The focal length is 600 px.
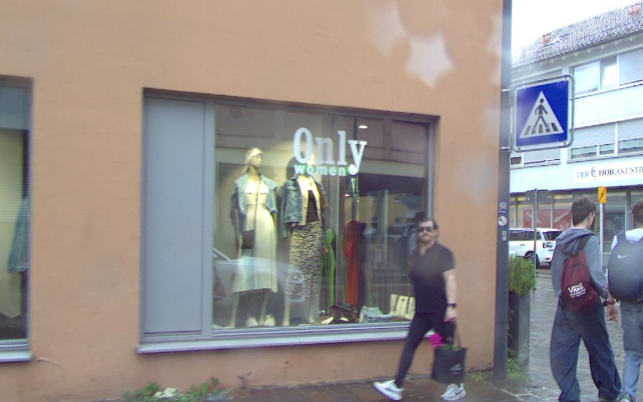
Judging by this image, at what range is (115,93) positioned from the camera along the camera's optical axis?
5273 mm

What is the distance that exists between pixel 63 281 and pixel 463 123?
4.18 metres

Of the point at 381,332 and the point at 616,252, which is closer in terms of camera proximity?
the point at 616,252

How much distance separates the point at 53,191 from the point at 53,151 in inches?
12.4

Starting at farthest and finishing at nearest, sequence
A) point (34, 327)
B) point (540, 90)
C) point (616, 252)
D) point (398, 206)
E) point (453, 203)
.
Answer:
point (398, 206) > point (453, 203) > point (540, 90) > point (34, 327) > point (616, 252)

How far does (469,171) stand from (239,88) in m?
2.59

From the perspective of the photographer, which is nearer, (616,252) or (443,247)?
(616,252)

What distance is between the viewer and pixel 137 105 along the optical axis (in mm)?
5404

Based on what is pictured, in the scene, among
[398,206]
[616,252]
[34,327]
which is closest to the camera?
[616,252]

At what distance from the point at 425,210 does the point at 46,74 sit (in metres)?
3.40

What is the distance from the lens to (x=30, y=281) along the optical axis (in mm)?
4991

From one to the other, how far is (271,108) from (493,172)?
2.45 meters

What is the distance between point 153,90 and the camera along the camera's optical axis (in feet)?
18.0

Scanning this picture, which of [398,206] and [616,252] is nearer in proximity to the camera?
[616,252]

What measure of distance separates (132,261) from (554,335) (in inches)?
152

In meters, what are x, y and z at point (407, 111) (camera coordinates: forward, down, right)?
(6.39, -0.92, 0.92)

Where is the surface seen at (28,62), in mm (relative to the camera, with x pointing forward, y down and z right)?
(5035, -1081, -2394)

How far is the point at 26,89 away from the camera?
5.05 meters

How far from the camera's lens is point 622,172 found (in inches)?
946

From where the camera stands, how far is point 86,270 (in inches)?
204

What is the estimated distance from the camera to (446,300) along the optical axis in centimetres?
524

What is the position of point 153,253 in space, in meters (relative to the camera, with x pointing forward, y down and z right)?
(5.45, 0.47, -1.52)

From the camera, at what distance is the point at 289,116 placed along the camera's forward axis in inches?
258
